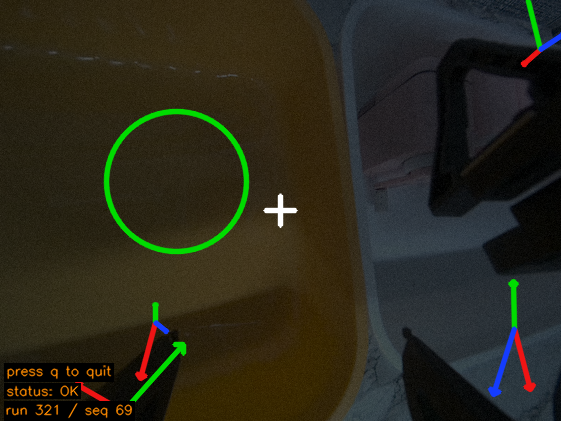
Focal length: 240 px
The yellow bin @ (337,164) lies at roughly 0.133 m from the camera.
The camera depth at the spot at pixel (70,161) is 0.150 m.
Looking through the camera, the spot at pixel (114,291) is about 0.151 m away.
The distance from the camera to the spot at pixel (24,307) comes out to 0.137 m.
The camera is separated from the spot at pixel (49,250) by 0.143 m.
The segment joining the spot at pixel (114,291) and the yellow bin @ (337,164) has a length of 0.157 m.
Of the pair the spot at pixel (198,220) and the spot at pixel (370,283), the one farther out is the spot at pixel (198,220).
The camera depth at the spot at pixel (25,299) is 0.137 m.
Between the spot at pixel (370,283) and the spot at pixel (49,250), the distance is 0.190 m.
